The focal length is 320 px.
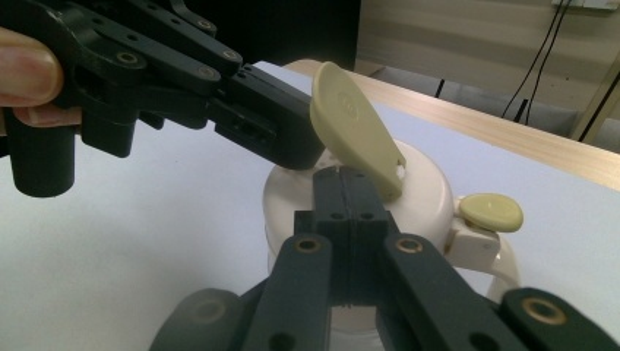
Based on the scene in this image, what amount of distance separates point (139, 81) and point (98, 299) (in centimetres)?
20.1

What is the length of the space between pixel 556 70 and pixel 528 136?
42.21 inches

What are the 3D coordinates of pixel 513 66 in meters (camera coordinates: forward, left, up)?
(1.235, -0.800, 0.425)

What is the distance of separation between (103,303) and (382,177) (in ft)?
0.73

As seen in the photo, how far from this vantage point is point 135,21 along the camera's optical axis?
0.12 meters

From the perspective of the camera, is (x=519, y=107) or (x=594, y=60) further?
(x=519, y=107)

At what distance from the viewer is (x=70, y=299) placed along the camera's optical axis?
0.22 m

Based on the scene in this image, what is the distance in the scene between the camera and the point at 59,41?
8.4 cm

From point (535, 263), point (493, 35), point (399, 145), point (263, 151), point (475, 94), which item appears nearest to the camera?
point (263, 151)

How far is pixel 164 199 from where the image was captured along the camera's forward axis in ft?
0.97

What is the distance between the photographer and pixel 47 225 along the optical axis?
279 mm

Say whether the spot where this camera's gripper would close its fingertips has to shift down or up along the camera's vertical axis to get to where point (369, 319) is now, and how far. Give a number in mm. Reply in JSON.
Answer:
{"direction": "down", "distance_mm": 39}

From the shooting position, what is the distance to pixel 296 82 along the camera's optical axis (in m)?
0.49

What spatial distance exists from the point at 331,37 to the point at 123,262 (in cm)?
111.1

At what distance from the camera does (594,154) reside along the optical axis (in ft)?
1.14

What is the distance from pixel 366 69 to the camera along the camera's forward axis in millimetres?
1918

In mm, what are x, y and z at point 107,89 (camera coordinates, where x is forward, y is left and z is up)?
(90, 58, 24)

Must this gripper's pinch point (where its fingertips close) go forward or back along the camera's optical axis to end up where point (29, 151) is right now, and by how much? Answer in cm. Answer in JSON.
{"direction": "forward", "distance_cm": 2.9}

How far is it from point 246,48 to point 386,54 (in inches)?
37.26

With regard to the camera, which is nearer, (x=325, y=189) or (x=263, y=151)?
(x=325, y=189)

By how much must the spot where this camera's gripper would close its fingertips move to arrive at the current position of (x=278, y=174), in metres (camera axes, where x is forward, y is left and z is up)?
(0.011, 0.021, 0.007)

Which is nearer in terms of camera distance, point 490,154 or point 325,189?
point 325,189

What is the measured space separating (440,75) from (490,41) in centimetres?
25.0

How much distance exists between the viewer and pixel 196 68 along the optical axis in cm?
10.1

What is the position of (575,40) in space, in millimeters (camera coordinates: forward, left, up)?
(1083, -912, 463)

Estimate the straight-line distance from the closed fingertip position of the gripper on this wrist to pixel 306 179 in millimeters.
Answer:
13

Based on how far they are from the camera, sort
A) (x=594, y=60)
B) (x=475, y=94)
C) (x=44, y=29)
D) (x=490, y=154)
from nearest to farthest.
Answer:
(x=44, y=29)
(x=490, y=154)
(x=594, y=60)
(x=475, y=94)
